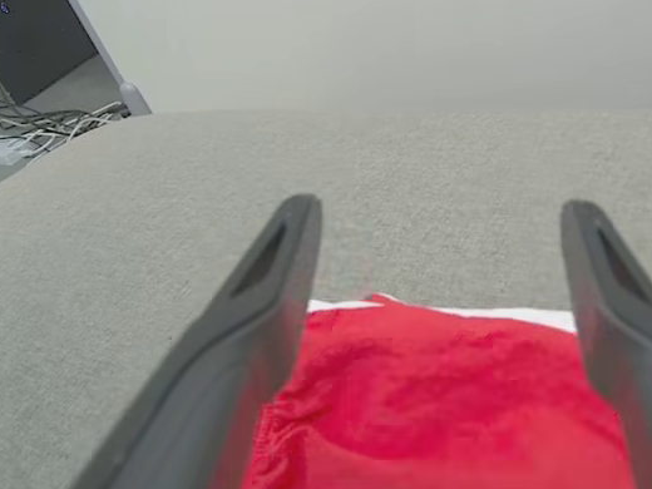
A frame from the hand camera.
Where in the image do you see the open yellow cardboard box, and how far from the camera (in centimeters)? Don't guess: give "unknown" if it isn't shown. unknown
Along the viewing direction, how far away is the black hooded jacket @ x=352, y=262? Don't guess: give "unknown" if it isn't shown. unknown
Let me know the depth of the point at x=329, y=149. 43.1 cm
